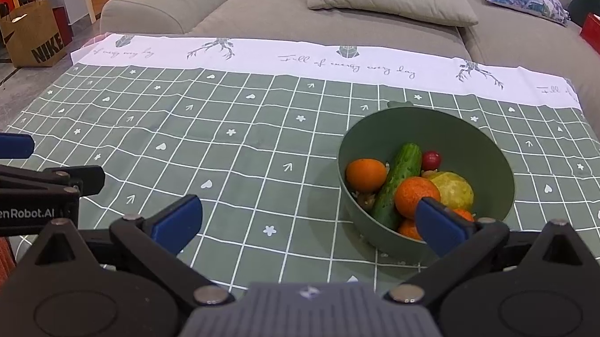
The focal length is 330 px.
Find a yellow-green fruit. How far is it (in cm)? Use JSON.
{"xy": [457, 193], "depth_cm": 32.4}
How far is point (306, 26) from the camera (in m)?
0.791
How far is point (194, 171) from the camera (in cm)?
42.5
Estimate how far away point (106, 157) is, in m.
0.425
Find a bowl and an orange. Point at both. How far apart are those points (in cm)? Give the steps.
Bowl: at (469, 153), depth ≈ 38.1 cm
Orange: at (412, 189), depth ≈ 30.7 cm
Offset across the image ≈ 10.2 cm
Depth offset = 38.1 - 30.7 = 7.4 cm
Total distance = sqrt(offset across the image^2 + depth offset^2) = sqrt(10.2^2 + 7.4^2) = 12.6 cm
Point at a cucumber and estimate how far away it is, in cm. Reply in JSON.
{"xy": [407, 164], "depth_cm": 37.1}
